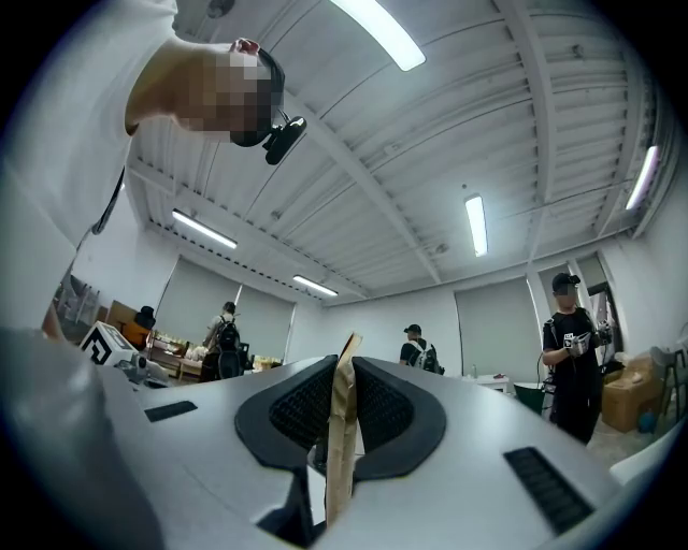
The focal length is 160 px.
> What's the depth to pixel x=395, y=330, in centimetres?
358.7
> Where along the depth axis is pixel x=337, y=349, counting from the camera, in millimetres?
4321
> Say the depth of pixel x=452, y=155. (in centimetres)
121.4
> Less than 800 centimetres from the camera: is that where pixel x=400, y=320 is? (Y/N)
Y
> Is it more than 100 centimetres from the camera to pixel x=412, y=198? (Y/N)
Y
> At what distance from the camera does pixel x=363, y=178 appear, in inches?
56.7
